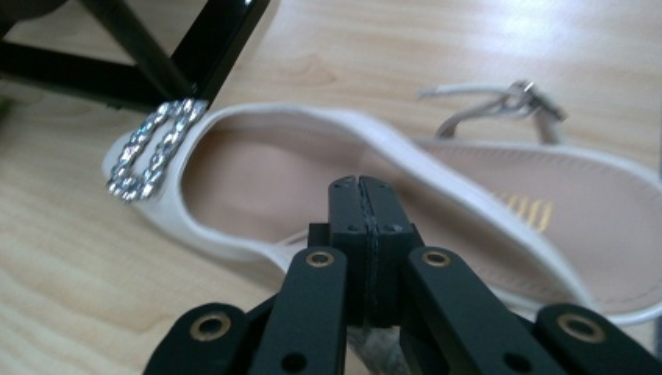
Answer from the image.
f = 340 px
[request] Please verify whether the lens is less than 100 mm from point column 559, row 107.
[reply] no
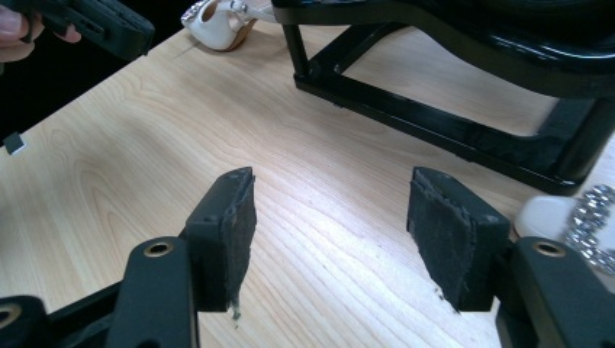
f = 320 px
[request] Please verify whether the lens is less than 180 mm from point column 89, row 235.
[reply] no
